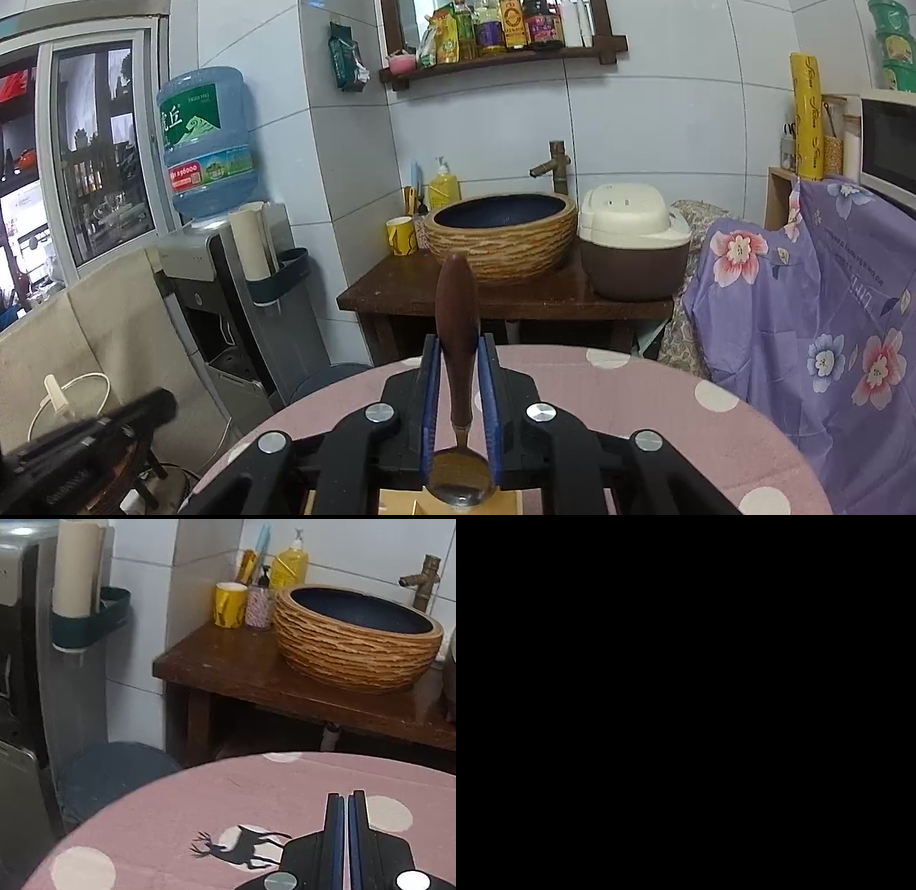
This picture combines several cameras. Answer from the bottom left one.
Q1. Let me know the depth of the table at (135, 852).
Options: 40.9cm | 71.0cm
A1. 40.9cm

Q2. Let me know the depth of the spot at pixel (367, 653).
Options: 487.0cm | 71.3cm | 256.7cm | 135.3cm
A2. 71.3cm

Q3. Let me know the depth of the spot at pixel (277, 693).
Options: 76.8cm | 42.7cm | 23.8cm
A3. 76.8cm

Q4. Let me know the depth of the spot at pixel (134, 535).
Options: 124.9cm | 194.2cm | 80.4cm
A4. 80.4cm

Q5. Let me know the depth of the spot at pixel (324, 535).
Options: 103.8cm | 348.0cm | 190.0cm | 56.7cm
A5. 103.8cm

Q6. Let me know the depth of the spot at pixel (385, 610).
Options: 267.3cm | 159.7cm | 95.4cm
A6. 95.4cm

